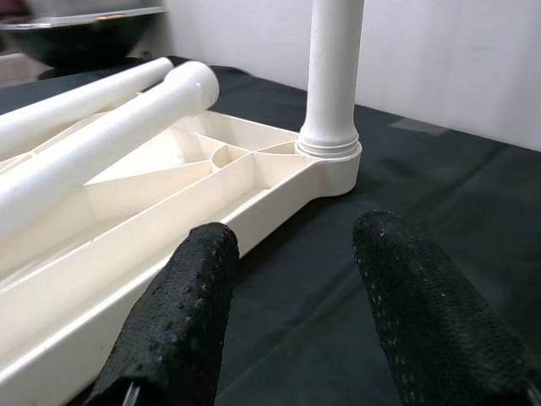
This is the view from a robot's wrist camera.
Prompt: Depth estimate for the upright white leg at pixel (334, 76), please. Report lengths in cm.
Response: 27.3 cm.

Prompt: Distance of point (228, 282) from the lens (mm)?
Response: 87 mm.

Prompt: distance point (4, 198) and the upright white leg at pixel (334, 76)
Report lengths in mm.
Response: 245 mm.

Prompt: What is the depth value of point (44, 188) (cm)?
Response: 23.4 cm.

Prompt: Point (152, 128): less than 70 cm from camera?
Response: Yes.

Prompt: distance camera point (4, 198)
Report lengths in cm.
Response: 21.7 cm.

